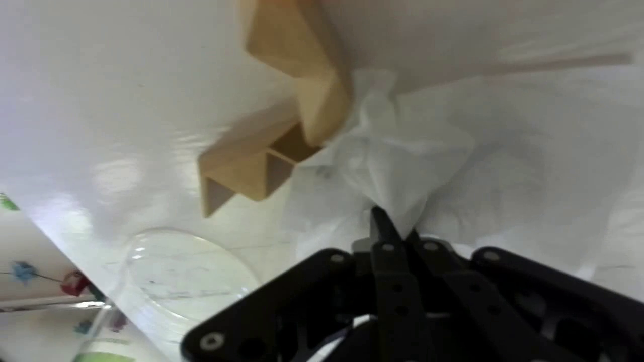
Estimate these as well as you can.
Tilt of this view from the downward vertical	39 degrees
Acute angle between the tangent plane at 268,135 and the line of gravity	2 degrees
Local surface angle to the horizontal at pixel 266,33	5 degrees
